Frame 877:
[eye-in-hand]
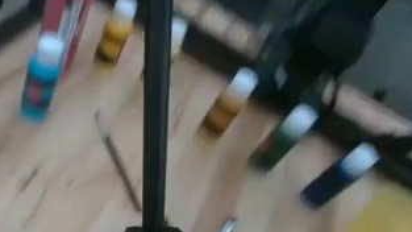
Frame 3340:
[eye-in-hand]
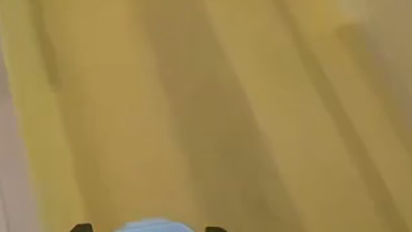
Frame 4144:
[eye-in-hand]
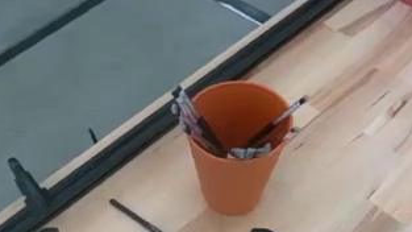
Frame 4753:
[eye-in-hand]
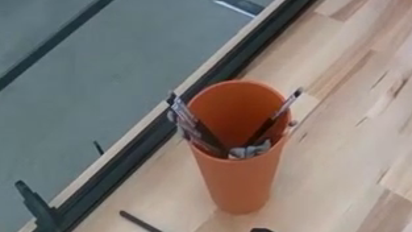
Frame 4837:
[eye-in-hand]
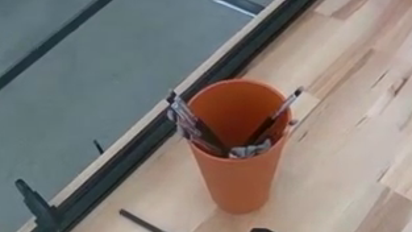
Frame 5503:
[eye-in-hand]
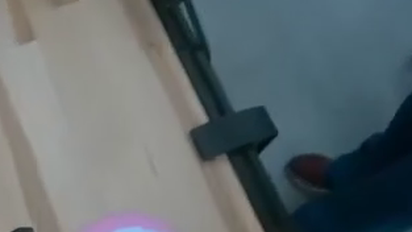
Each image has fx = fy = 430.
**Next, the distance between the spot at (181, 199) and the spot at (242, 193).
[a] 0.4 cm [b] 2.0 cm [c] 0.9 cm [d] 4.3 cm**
[d] 4.3 cm

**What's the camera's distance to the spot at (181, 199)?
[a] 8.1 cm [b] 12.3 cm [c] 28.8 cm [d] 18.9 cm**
[c] 28.8 cm

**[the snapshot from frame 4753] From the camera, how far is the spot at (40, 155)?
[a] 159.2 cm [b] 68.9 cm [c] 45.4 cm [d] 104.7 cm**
[a] 159.2 cm

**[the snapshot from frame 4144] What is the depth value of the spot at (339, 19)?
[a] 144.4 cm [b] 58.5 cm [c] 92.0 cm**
[b] 58.5 cm

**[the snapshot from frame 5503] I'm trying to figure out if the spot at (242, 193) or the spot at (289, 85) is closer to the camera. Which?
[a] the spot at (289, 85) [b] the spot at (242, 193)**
[b] the spot at (242, 193)

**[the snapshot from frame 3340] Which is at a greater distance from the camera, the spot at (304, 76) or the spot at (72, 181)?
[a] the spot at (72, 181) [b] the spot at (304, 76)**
[b] the spot at (304, 76)

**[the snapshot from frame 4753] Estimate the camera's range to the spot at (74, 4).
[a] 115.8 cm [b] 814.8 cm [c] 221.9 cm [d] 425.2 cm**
[c] 221.9 cm

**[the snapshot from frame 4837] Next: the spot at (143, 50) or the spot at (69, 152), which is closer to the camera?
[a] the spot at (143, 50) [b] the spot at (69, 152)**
[b] the spot at (69, 152)

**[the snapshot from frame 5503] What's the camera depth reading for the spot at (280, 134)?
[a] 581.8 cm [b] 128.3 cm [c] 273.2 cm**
[b] 128.3 cm

